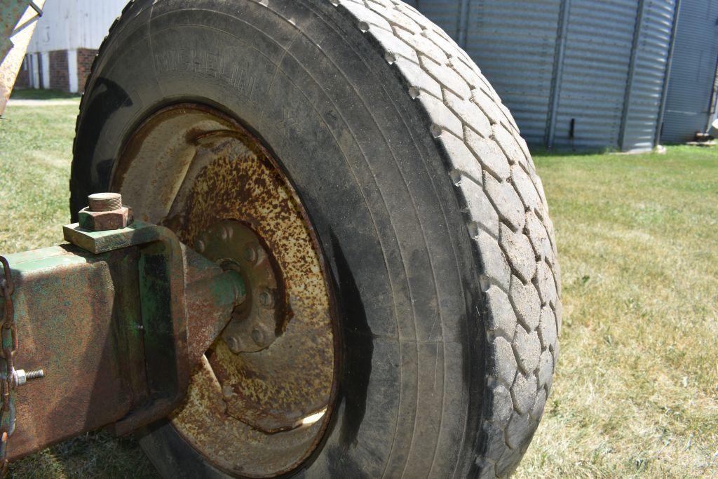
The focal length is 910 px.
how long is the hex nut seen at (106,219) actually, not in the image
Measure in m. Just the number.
0.053
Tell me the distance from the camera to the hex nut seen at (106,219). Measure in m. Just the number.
0.882
